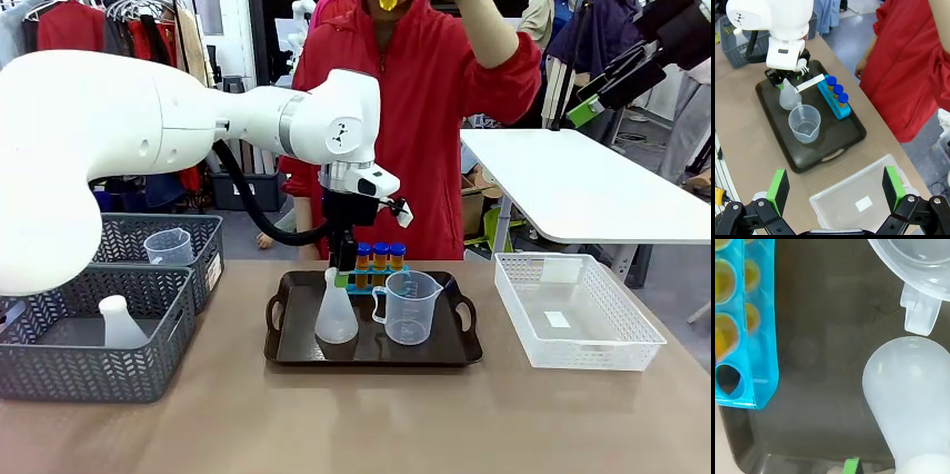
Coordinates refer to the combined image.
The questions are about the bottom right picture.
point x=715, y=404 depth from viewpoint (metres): 0.31
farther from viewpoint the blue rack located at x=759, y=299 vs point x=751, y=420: point x=751, y=420
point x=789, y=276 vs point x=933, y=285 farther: point x=789, y=276
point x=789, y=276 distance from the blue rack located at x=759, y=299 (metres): 0.03
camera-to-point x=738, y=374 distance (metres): 0.23
